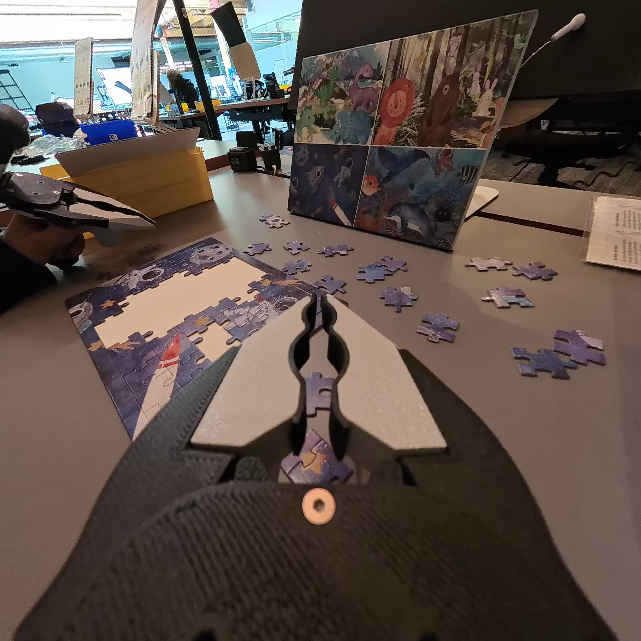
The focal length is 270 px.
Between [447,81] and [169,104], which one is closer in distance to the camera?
[447,81]

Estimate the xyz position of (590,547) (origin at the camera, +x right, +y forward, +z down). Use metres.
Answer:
(0.130, 0.130, 0.109)

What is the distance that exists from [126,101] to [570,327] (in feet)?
22.286

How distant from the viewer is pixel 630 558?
12.5cm

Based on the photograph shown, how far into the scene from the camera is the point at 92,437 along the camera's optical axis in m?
0.201

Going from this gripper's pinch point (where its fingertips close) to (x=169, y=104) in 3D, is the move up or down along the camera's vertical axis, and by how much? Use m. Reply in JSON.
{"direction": "up", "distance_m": 3.151}

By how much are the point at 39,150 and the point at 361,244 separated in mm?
1960

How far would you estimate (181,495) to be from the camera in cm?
5.5

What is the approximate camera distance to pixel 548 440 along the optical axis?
16.7 cm

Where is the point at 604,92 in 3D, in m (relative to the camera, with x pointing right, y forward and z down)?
(0.266, 0.252, -0.214)

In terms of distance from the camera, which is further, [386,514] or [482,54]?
[482,54]

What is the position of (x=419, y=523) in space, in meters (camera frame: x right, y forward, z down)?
(0.017, 0.048, 0.036)

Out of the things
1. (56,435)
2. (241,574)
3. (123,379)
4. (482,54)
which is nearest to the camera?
(241,574)

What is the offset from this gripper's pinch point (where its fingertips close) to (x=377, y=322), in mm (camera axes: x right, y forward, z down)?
(55, 109, 16)

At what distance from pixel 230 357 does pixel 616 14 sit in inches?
16.90

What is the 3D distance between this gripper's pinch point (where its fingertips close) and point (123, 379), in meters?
0.207

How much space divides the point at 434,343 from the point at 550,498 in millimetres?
120

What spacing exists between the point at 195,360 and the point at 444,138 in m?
0.368

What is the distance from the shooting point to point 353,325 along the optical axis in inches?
4.20

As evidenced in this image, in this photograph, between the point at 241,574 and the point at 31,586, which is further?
the point at 31,586

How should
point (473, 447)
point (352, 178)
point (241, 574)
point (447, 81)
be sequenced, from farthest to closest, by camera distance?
point (352, 178) → point (447, 81) → point (473, 447) → point (241, 574)

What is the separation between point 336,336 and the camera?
0.333 ft

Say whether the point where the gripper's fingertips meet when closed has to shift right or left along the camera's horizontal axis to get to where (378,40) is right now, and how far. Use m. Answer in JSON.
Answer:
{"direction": "right", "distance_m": 0.076}

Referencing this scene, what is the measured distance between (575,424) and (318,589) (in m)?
0.212

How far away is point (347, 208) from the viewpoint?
42.0cm

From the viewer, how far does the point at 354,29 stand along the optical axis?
0.373 m

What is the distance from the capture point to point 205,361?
0.804 ft
